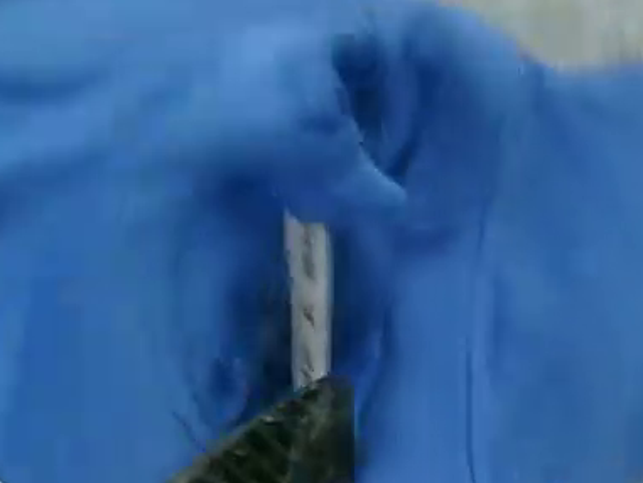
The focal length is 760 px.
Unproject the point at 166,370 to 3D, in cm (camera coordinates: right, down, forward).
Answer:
(-4.2, 3.5, 21.3)

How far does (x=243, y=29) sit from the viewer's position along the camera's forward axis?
0.709ft

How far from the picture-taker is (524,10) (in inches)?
8.59

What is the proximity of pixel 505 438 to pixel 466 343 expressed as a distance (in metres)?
0.030

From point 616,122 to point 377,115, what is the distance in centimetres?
6.9

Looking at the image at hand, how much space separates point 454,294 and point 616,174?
59 millimetres

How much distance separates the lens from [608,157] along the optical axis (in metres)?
0.216

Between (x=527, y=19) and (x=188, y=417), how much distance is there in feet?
0.480

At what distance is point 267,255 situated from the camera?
21.2 centimetres

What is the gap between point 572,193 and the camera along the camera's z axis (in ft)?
0.708

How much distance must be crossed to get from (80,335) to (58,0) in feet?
0.291

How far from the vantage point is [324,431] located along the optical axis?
0.393ft

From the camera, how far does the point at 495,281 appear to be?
21.5 centimetres

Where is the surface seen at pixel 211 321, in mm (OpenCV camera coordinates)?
(-30, 22, 213)

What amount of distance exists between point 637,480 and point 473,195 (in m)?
0.096

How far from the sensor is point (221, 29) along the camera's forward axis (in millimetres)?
216

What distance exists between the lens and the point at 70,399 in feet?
0.697

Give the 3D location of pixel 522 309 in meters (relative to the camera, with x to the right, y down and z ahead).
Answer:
(0.057, 0.019, 0.214)
